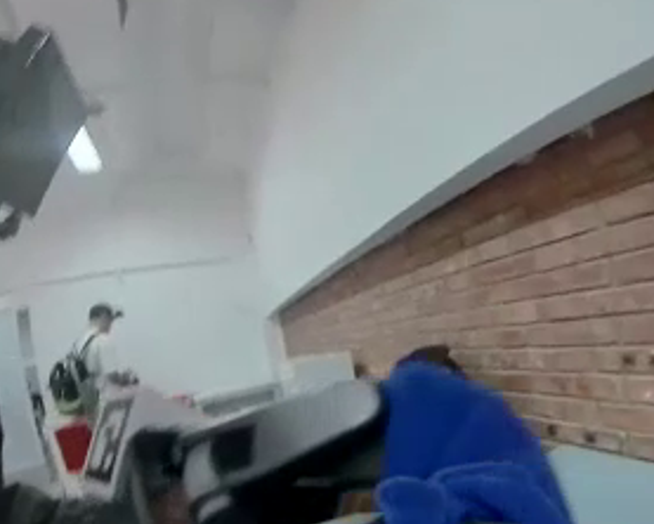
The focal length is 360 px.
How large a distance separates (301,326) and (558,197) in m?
2.49

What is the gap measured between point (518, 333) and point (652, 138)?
53.5 cm

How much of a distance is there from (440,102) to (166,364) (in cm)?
356.4

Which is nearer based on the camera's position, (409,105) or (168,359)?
(409,105)

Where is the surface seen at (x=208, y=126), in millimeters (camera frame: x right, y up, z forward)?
(-1092, 1240, 3360)

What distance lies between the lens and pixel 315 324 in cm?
254.3

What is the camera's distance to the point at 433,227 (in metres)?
1.12

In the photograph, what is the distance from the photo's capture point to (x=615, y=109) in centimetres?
52.9

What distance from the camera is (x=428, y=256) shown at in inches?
45.56

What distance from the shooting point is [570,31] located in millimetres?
480

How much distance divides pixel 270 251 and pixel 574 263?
2510mm

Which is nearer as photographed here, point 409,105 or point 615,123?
point 615,123

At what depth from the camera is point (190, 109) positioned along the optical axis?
3089 mm

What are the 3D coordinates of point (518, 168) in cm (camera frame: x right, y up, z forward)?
(43.9, 24.1, 77.8)

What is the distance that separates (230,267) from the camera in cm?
387.6

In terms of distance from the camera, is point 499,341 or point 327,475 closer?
point 327,475

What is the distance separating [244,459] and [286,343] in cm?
355.9

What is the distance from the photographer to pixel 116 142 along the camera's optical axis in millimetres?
3291

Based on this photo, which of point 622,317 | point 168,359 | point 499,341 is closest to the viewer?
point 622,317

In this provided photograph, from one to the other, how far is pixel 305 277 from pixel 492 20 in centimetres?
161.1

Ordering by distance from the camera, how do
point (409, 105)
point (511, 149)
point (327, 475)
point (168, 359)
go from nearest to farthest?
point (327, 475) < point (511, 149) < point (409, 105) < point (168, 359)

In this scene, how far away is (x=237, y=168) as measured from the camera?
13.507 feet

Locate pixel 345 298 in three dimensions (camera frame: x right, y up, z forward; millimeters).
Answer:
(97, -192, 1924)
